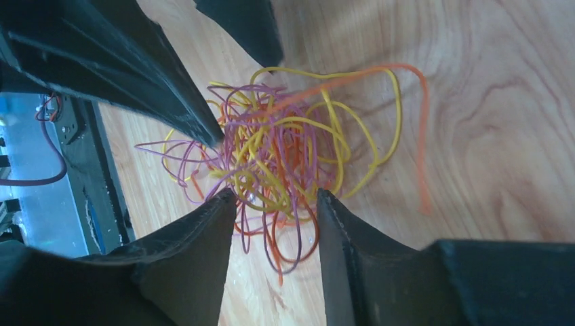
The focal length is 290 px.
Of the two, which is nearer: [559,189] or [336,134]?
[559,189]

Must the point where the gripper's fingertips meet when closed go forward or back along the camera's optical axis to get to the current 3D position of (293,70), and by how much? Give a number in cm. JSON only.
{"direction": "forward", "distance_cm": 2.6}

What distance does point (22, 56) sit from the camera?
11.0cm

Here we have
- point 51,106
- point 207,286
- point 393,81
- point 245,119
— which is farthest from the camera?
point 51,106

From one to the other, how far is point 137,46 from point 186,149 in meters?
0.166

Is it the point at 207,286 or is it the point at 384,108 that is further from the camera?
the point at 384,108

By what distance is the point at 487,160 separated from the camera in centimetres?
12.2

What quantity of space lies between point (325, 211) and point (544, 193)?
8.6 centimetres

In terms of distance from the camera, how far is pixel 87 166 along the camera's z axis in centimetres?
39.6

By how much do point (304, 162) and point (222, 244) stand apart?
0.212ft

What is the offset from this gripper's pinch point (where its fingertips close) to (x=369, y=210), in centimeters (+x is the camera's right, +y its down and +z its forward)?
(5.2, 0.9, 0.9)

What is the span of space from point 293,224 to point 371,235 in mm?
110

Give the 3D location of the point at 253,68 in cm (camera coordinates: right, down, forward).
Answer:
(-2.1, -6.2, 19.6)

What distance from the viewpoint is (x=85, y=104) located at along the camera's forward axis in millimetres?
382

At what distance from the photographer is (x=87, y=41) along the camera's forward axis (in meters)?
0.104

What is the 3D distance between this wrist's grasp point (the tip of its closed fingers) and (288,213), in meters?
0.033

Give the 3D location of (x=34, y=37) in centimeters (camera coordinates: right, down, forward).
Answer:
(-8.7, -4.3, 10.1)

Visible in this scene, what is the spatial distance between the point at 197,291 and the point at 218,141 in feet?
0.218

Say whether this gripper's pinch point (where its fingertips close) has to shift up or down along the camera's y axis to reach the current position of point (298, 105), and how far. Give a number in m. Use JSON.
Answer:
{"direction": "up", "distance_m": 0.050}

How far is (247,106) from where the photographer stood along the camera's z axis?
182mm

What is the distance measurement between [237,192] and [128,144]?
0.211 metres

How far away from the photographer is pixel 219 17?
0.531ft

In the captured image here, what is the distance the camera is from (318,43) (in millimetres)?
163

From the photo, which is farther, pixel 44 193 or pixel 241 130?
pixel 44 193

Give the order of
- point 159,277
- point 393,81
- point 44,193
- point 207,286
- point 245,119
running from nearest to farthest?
point 159,277
point 207,286
point 393,81
point 245,119
point 44,193

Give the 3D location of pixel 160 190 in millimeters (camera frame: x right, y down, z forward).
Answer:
(-126, 29, 294)

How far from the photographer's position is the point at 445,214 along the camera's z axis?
0.135m
